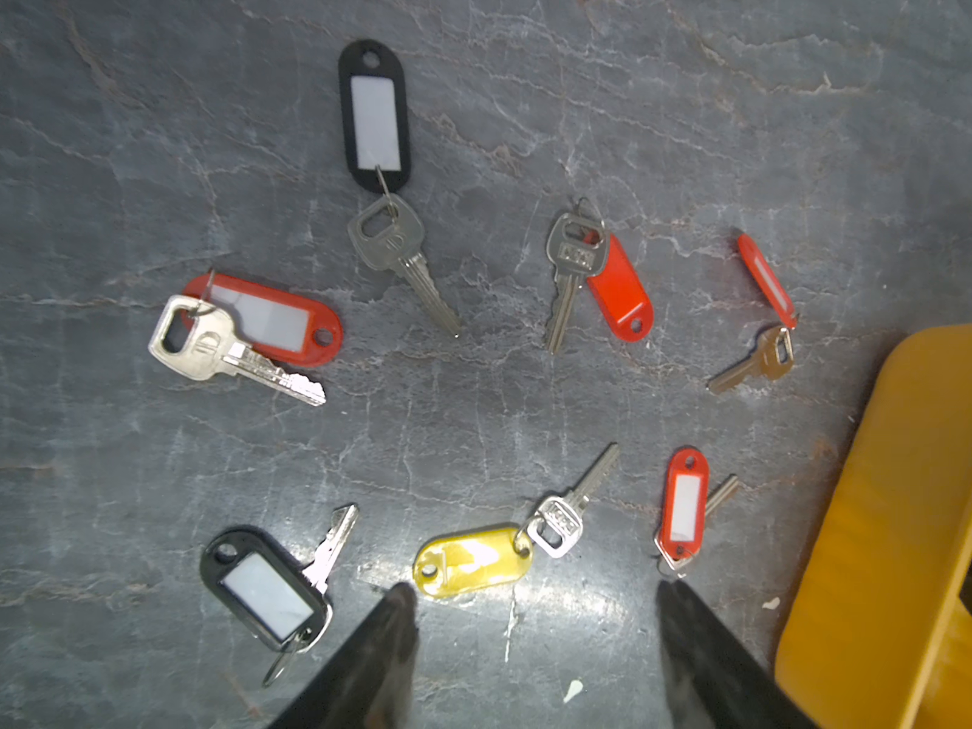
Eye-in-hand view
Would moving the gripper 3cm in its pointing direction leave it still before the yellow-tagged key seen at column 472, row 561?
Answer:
Yes
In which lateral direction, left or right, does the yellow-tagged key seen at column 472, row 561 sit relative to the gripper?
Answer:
I'd say left.
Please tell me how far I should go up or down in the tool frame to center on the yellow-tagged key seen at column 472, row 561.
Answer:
Shift 5.4cm down.
